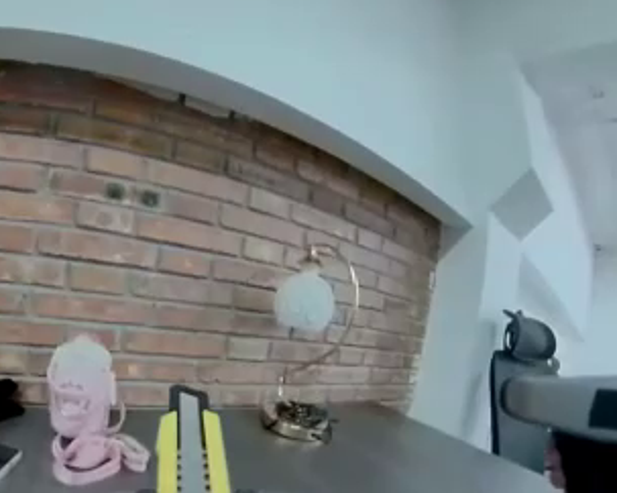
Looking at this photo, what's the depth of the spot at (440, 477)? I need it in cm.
48.9
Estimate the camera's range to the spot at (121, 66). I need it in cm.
48.1
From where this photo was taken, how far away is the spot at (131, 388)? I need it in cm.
48.9
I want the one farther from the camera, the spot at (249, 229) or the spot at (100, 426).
spot at (249, 229)
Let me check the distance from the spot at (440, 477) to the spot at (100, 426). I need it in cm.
62.1
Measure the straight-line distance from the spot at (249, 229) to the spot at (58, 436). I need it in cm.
57.1
